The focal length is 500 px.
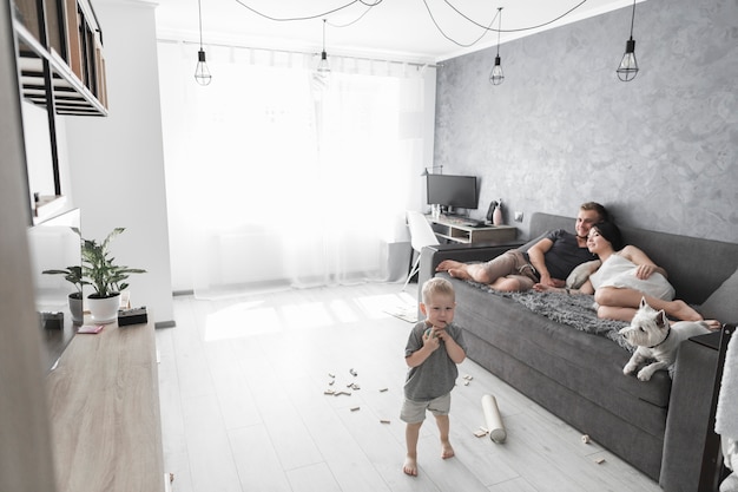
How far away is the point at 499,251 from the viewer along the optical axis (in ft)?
14.1

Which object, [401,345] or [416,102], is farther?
[416,102]

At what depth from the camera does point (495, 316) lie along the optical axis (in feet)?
10.6

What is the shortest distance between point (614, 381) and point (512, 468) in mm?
648

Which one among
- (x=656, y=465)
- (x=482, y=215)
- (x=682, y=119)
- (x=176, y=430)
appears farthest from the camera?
(x=482, y=215)

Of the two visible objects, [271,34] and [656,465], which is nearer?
[656,465]

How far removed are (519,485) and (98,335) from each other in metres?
1.96

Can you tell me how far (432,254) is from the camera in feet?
13.1

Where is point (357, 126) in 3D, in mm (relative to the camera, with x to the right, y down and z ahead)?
(-123, -1312, 5520)

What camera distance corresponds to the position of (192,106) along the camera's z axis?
4727 mm

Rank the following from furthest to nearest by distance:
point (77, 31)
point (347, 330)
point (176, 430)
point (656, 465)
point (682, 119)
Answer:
point (347, 330)
point (682, 119)
point (176, 430)
point (656, 465)
point (77, 31)

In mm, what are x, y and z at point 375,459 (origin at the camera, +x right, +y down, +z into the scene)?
(31, 1016, 2387)

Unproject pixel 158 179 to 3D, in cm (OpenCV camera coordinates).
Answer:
(-164, -51, 390)

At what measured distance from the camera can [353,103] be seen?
547 cm

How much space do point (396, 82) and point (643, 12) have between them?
106 inches

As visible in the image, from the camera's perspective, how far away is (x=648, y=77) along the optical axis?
3496mm

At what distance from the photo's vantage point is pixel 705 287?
122 inches

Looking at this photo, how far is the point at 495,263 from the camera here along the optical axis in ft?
12.2

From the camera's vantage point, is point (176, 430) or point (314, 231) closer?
point (176, 430)

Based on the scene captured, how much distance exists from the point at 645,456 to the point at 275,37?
14.9ft

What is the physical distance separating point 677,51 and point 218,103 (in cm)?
386

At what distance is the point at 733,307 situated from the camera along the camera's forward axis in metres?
2.70

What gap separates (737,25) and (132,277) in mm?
4423
